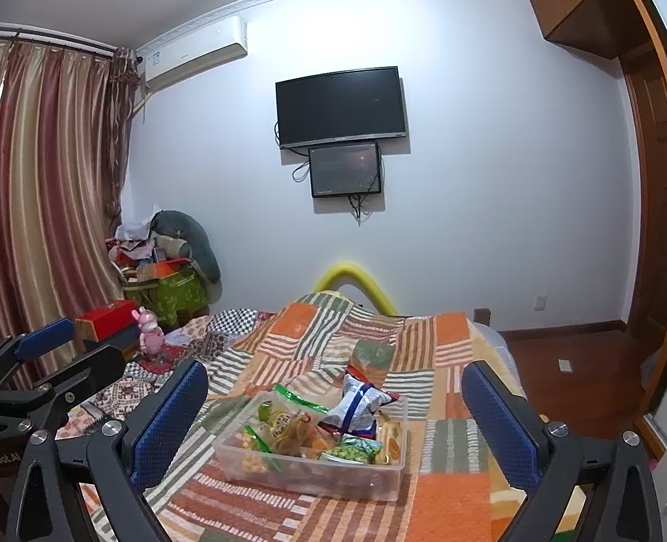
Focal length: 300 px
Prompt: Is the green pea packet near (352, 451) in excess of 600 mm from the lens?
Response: No

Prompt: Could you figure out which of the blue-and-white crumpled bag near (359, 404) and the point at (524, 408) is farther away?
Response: The blue-and-white crumpled bag near (359, 404)

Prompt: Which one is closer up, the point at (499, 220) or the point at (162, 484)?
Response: The point at (162, 484)

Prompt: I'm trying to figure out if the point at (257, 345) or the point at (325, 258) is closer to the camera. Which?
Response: The point at (257, 345)

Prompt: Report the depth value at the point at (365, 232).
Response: 1749 mm

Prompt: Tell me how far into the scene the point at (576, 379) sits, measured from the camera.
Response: 1186 mm

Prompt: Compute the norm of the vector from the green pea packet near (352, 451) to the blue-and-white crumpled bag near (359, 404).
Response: 72 mm

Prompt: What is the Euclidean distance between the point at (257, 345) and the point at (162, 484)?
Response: 579 mm

